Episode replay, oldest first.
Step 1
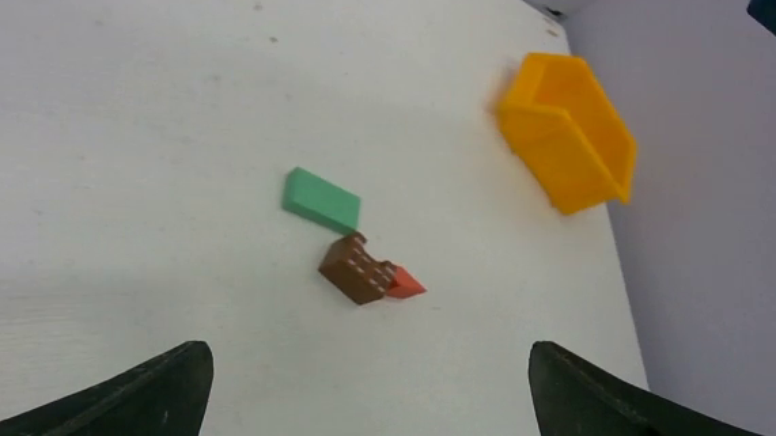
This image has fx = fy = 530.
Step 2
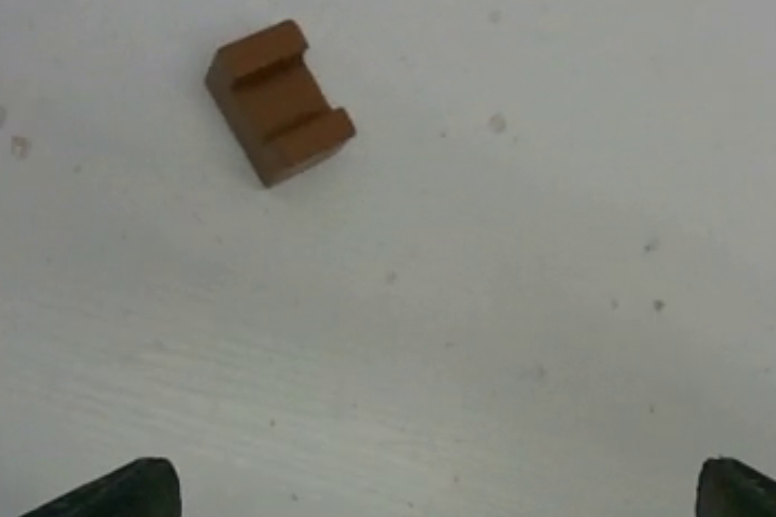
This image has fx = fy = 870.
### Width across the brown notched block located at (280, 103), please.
3 centimeters

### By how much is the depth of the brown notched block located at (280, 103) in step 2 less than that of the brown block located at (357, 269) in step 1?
9 centimeters

